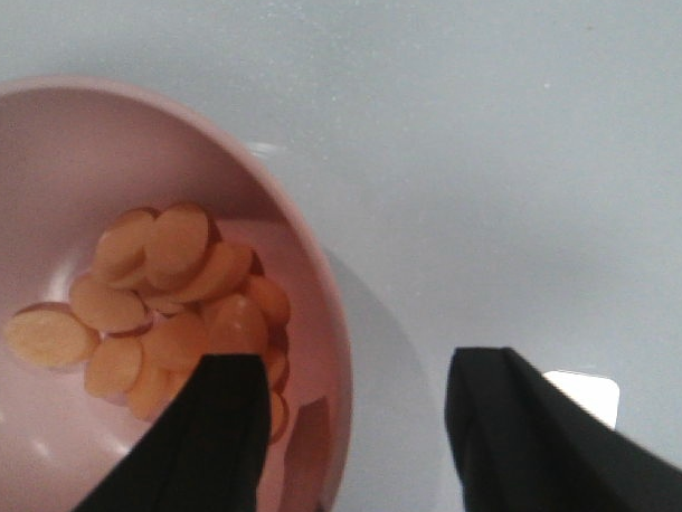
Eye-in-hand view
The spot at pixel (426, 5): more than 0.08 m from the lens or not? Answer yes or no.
yes
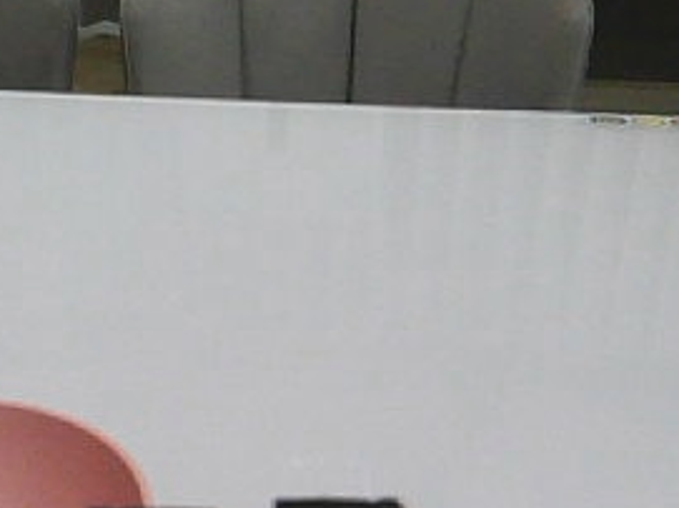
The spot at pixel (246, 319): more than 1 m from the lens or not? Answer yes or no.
no
